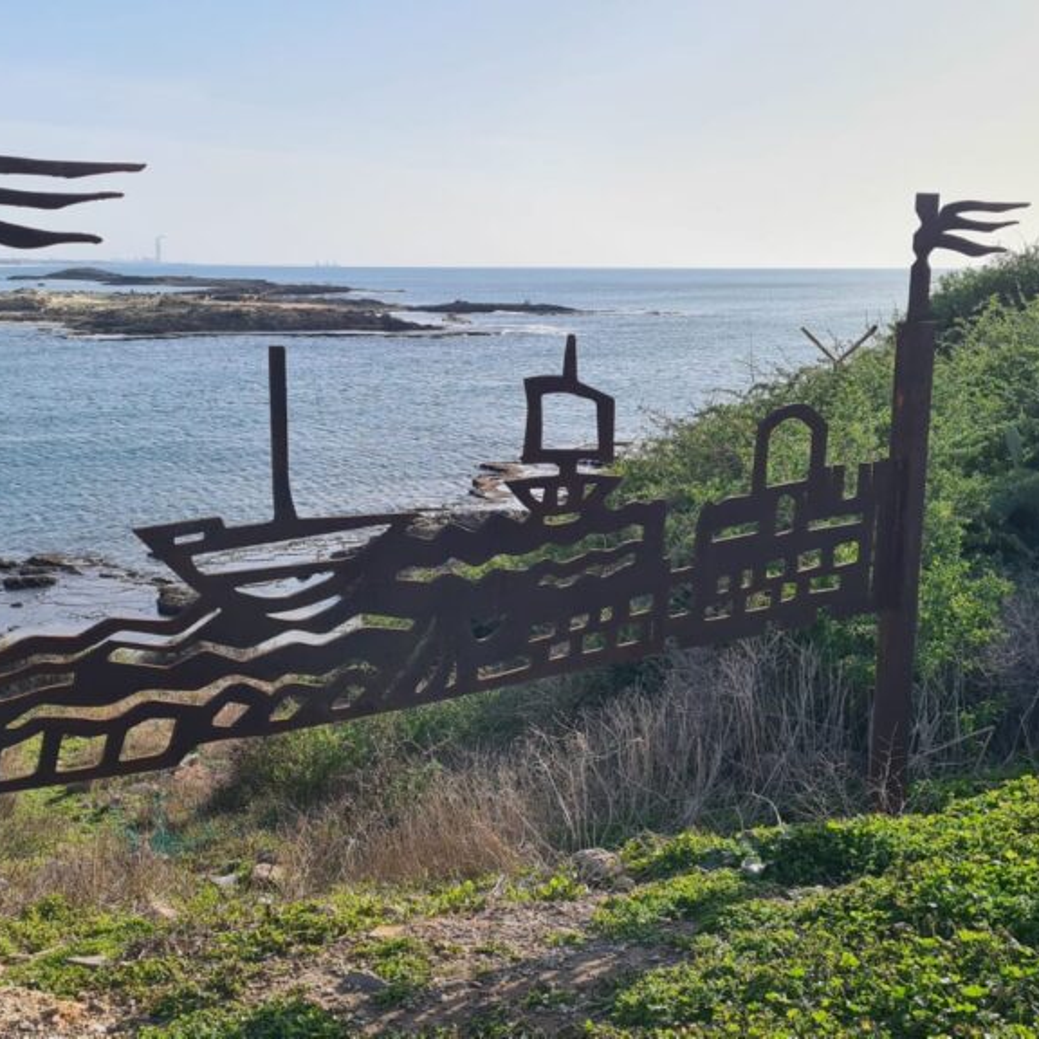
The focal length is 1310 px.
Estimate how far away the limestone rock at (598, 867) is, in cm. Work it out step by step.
Endpoints: (571, 866), (624, 866)
Real size ≈ 19.2 cm
Apparent size = 624 - 571 = 53 px
Depth = focal length * real size / apparent size = 1310 * 19.2 / 53 = 474.6 cm
